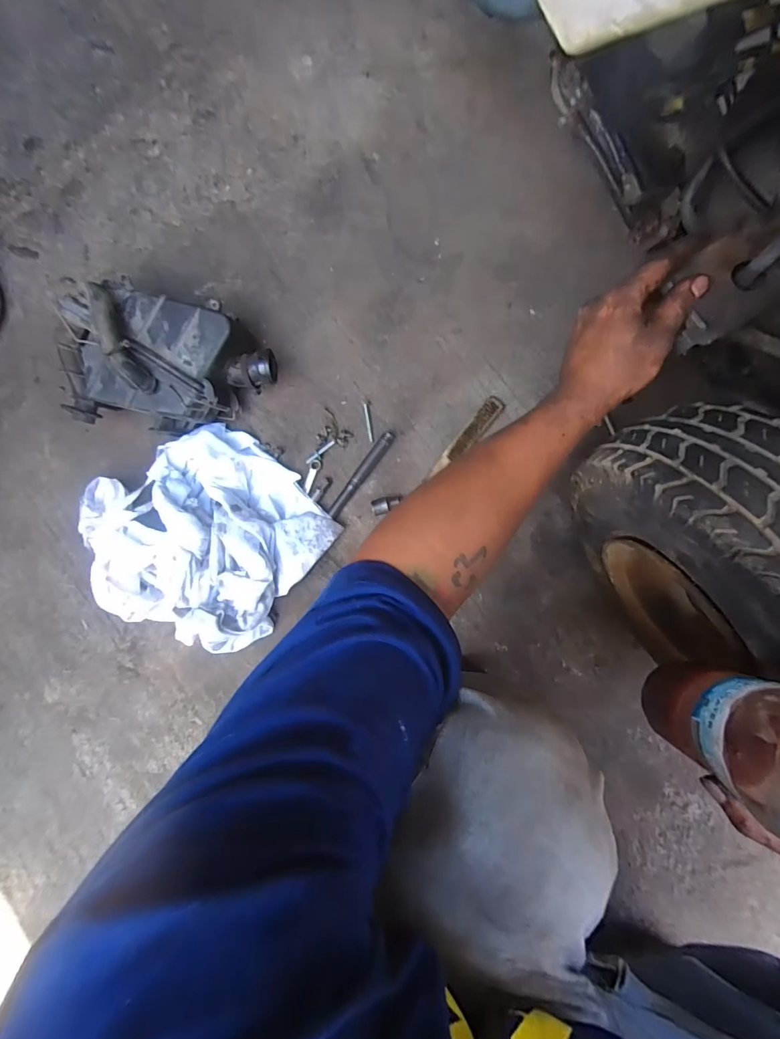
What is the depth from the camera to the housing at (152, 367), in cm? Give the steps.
Edges: (59, 346), (277, 376)
True size parallel to the image plane ~ 29.7 cm
Size in the image = sqrt((277 - 59)**2 + (376 - 346)**2) = 220 px
Focal length ~ 450 px
Depth = focal length * true size / size in the image = 450 * 29.7 / 220 = 60.8 cm
